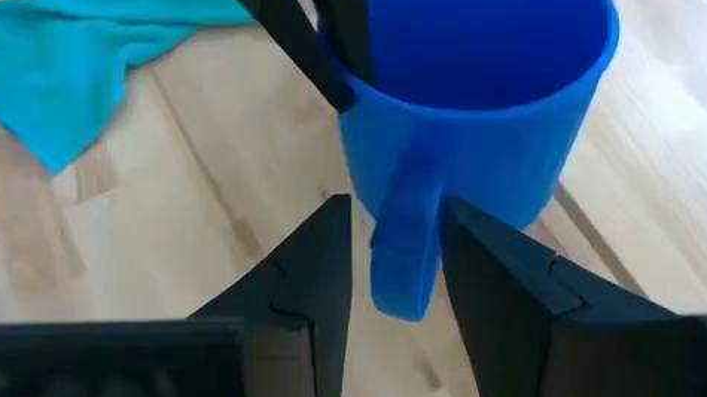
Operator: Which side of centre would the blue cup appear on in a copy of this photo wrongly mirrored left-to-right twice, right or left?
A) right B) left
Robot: A
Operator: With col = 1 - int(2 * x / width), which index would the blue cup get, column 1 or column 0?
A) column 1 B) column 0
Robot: B
